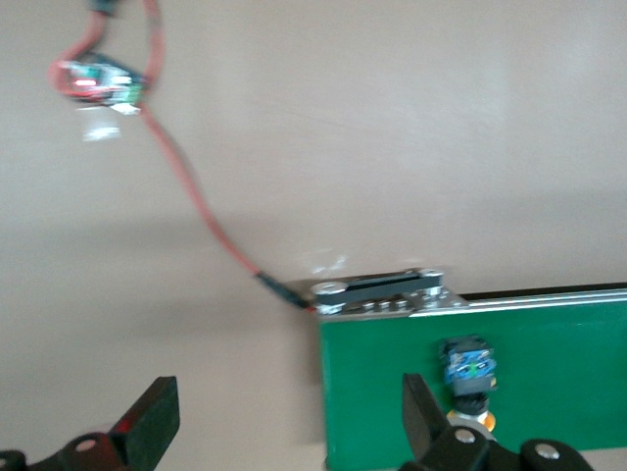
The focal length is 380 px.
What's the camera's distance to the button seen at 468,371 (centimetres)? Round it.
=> 33 centimetres.
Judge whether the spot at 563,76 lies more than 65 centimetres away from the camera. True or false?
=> False.
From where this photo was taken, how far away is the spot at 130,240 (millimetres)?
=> 369 millimetres.
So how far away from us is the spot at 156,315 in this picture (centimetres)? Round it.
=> 38 centimetres.
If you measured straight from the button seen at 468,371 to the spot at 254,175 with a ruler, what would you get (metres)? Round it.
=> 0.26 metres.
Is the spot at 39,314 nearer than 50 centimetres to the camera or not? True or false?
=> True.
